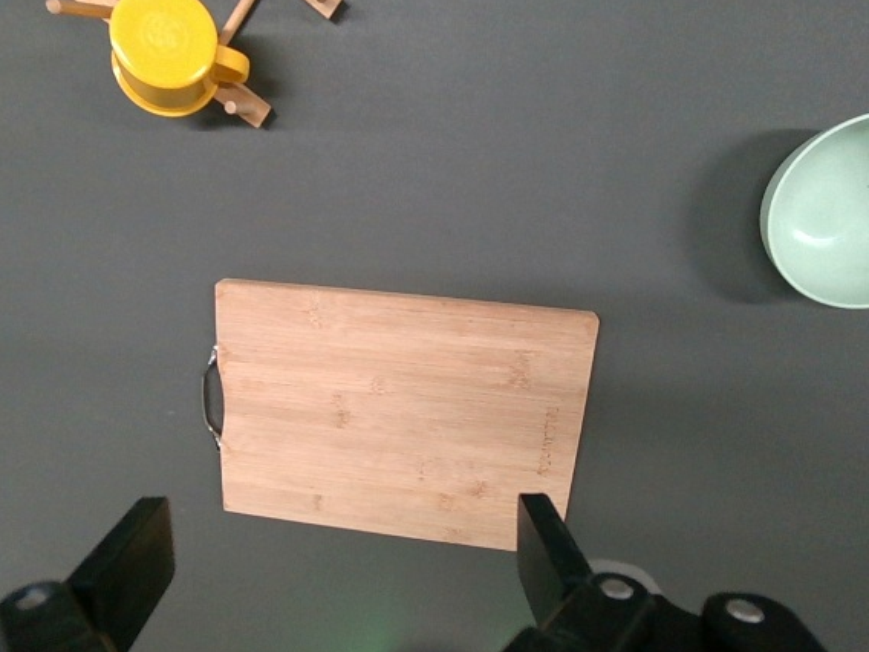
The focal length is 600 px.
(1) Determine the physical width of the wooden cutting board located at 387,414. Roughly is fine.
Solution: 32 centimeters.
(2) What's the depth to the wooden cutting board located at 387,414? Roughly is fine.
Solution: 54 centimeters.
